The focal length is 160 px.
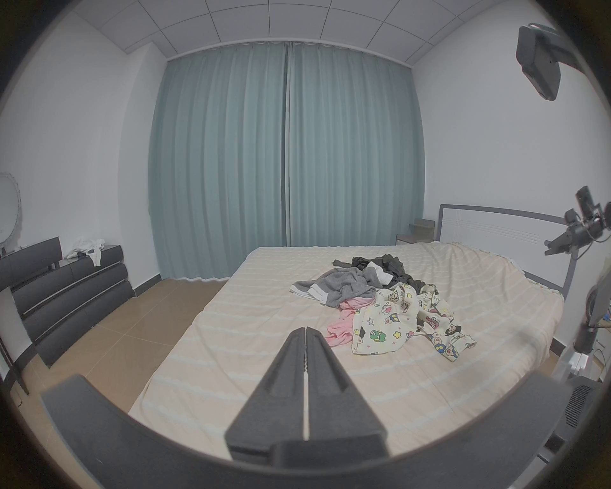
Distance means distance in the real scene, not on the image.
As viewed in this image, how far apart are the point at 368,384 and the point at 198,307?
55.44 inches

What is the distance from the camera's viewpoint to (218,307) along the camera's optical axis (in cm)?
57.4

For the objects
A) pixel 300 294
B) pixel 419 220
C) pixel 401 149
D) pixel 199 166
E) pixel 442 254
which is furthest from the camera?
pixel 419 220

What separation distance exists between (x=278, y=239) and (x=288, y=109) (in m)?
1.355

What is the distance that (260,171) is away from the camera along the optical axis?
1.510 meters

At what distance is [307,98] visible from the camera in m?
1.377

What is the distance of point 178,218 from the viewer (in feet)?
4.958

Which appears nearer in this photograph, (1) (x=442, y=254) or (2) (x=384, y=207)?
(1) (x=442, y=254)

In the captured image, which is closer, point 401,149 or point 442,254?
point 442,254

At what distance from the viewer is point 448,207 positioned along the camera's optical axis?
138.8 centimetres

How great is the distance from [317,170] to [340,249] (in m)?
0.830

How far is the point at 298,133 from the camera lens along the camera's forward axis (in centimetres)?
146.8

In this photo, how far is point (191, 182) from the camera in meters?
1.446

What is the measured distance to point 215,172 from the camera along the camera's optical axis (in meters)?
1.457

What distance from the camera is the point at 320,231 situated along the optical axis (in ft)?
5.660

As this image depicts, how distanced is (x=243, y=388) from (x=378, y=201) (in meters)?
1.895

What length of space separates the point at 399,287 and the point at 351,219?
4.251 feet

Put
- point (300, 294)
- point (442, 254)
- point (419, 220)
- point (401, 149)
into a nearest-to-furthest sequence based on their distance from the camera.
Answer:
point (300, 294), point (442, 254), point (401, 149), point (419, 220)

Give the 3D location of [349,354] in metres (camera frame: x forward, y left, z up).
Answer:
(0.365, -0.115, -0.280)

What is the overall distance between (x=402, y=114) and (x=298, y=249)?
6.738ft

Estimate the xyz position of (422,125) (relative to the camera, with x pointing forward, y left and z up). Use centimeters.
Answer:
(153.7, -151.8, 152.1)

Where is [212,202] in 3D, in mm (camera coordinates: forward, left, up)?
(1524, 944, 430)
